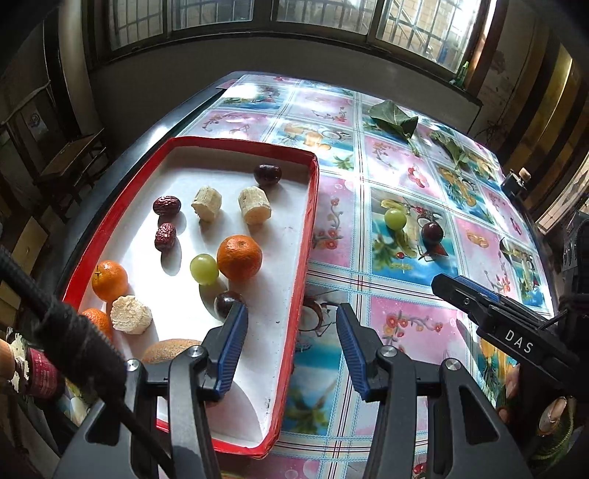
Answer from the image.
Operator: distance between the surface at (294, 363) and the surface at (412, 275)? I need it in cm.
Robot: Around 15 cm.
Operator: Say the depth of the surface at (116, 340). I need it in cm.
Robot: Around 14 cm.
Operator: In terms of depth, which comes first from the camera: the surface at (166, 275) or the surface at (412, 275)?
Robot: The surface at (166, 275).
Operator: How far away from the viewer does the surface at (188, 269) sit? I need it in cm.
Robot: Around 19 cm.
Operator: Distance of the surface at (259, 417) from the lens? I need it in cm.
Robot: Around 13 cm.
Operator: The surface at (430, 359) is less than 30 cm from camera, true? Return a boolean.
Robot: True
